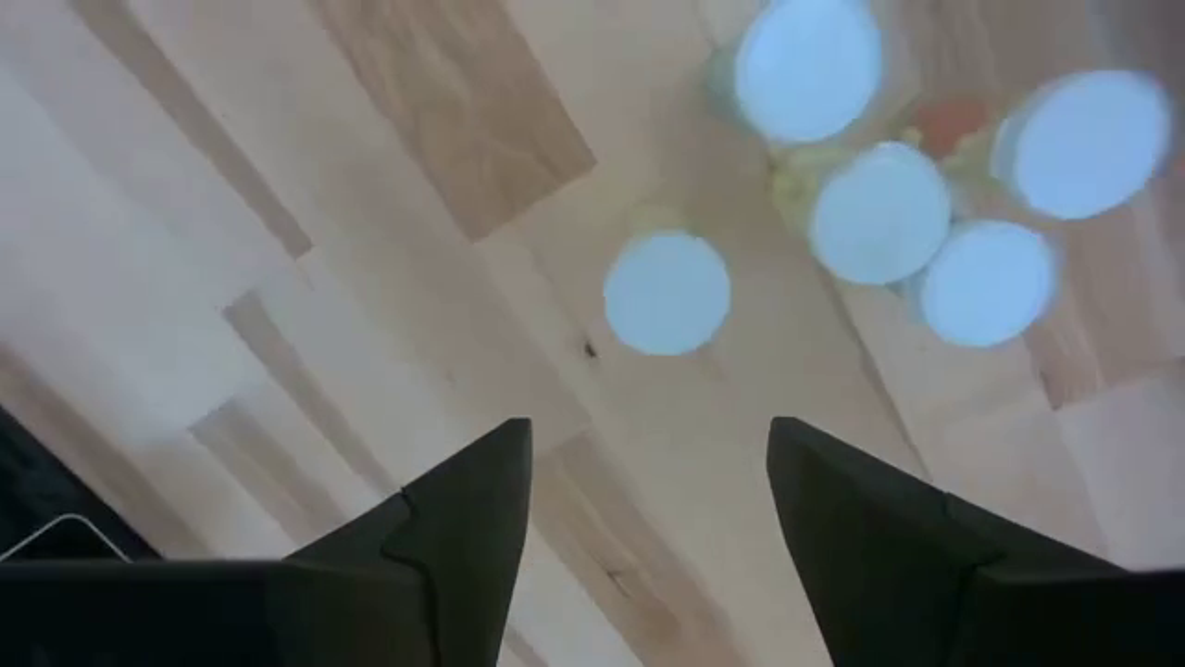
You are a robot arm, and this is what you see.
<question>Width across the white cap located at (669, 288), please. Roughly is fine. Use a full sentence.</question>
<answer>In reality, the white cap located at (669, 288) is 0.03m wide.</answer>
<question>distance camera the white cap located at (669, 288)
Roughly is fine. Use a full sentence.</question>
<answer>Relative to the camera, the white cap located at (669, 288) sits at a depth of 0.13m.</answer>
